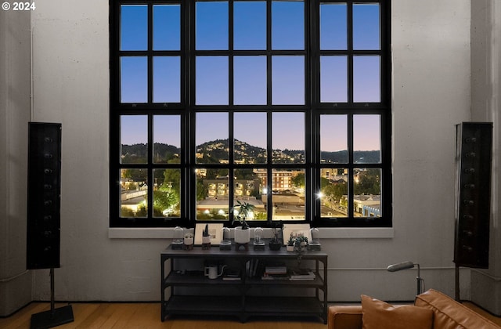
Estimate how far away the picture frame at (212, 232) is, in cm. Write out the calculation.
Edge pixels: (194, 234), (223, 234)
Real size ≈ 35.5 cm
Size in the image = 223 - 194 = 29 px
Focal length ≈ 330 px
Distance = focal length · real size / size in the image = 330 · 35.5 / 29 = 404.0 cm
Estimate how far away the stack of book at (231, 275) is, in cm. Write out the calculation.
Edge pixels: (221, 276), (240, 276)
Real size ≈ 22.1 cm
Size in the image = 240 - 221 = 19 px
Distance = focal length · real size / size in the image = 330 · 22.1 / 19 = 383.8 cm
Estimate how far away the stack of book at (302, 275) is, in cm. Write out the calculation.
Edge pixels: (289, 275), (315, 275)
Real size ≈ 30.0 cm
Size in the image = 315 - 289 = 26 px
Distance = focal length · real size / size in the image = 330 · 30.0 / 26 = 380.8 cm
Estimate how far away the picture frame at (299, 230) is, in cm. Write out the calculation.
Edge pixels: (282, 234), (311, 234)
Real size ≈ 35.2 cm
Size in the image = 311 - 282 = 29 px
Distance = focal length · real size / size in the image = 330 · 35.2 / 29 = 400.6 cm
